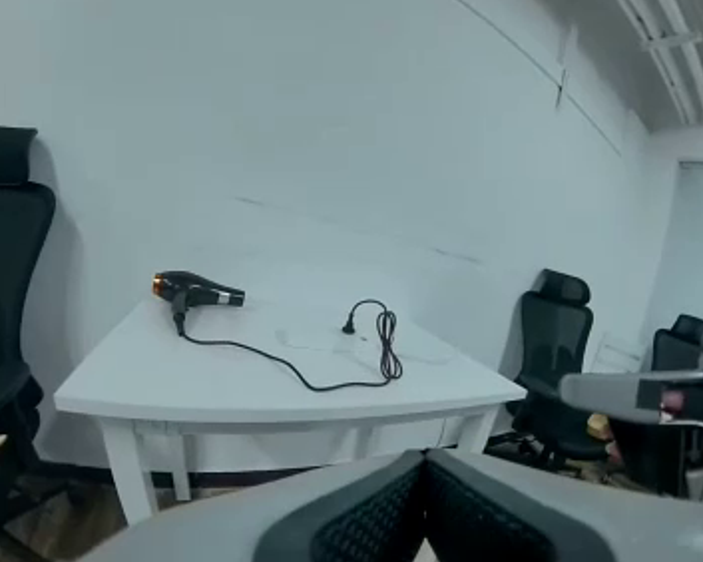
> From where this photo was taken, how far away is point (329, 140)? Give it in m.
0.973 metres
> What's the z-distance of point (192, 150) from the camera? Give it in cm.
85.1 centimetres
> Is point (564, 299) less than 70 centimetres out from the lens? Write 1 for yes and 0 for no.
0
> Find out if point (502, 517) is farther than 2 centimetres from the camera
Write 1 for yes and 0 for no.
1
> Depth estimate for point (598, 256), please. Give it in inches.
64.2 inches
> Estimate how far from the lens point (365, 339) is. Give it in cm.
75.1 centimetres
